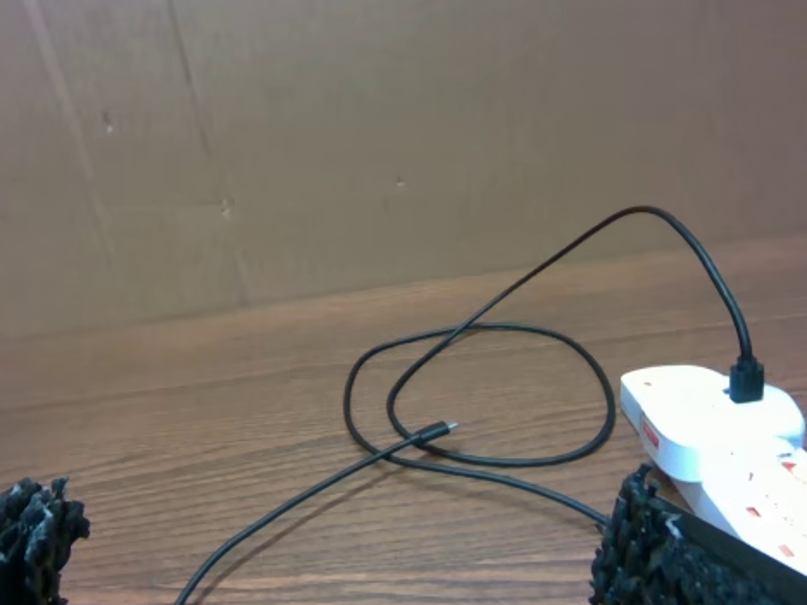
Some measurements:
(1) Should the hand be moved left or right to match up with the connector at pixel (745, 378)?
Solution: right
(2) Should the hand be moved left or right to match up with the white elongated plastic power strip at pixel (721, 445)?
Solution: right
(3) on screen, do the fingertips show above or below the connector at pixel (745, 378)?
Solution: below
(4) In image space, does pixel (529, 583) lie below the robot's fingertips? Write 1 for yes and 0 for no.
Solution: 1
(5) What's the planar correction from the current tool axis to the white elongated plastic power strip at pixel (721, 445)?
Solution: right 7.1 in and down 3.9 in
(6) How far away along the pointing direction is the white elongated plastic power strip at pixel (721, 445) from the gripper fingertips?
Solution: 5.6 in
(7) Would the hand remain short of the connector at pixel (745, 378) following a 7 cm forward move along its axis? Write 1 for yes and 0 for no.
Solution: 1
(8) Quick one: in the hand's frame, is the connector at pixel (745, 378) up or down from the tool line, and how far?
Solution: down 2.9 in
